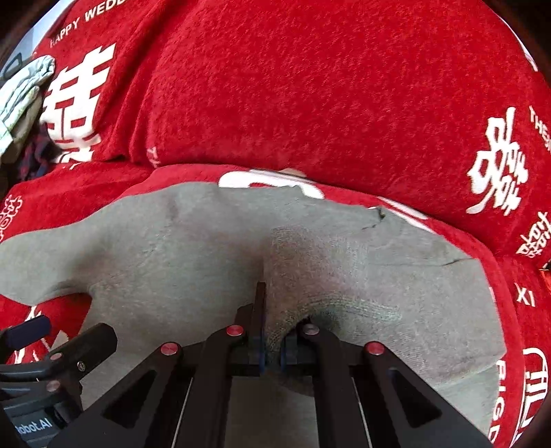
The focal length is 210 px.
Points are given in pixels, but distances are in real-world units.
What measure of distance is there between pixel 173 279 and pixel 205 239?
4.9 centimetres

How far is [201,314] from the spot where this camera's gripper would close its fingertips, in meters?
0.057

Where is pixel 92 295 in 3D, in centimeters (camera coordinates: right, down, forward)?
(-15.2, 5.2, 12.9)

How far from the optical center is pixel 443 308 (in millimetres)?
156

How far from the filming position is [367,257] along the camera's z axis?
196mm

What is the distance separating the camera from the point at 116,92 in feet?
0.766

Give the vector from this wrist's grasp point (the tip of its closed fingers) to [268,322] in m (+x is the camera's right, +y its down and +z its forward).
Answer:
(-0.002, 0.000, -0.045)

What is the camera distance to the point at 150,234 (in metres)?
0.184

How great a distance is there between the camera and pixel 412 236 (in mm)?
225

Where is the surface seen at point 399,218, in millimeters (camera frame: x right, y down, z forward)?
(172, -22, 243)

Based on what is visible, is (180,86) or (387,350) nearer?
(387,350)

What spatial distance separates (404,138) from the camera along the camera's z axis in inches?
7.86

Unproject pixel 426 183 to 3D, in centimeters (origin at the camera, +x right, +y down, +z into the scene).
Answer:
(21.9, -7.2, 23.1)

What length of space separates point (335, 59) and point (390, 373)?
0.890ft

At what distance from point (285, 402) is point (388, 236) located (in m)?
0.205

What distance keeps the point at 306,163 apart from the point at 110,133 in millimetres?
374

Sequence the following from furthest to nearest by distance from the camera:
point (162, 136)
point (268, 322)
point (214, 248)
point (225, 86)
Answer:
point (162, 136), point (225, 86), point (214, 248), point (268, 322)

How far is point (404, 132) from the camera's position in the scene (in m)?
0.196

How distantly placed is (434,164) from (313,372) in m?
0.284

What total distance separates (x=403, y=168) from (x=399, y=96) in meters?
0.095

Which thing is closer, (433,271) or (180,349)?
(180,349)

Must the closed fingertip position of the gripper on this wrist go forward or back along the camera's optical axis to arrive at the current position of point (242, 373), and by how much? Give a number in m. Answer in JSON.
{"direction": "back", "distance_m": 0.063}

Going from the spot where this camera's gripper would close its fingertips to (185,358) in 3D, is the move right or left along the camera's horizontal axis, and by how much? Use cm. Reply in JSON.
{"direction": "left", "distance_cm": 3.3}

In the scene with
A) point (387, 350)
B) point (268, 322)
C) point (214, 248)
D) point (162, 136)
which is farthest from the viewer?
point (162, 136)

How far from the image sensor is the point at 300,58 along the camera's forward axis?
175mm

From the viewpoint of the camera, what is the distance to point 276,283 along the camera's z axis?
10.5 cm

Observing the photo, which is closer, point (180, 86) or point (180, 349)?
point (180, 349)
